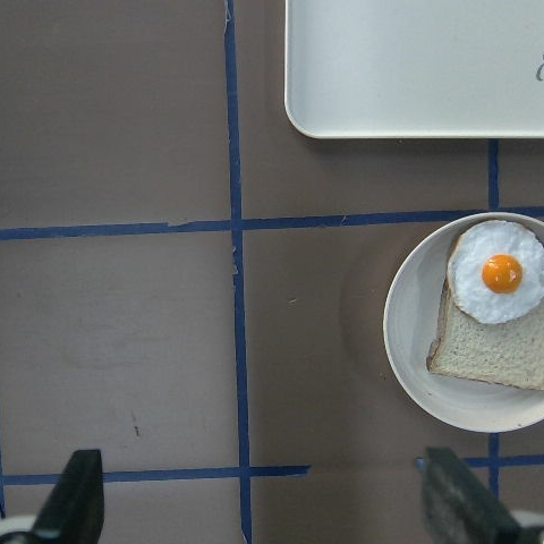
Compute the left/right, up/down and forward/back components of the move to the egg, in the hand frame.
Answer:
23.5 centimetres to the right, then 3.3 centimetres up, then 30.2 centimetres forward
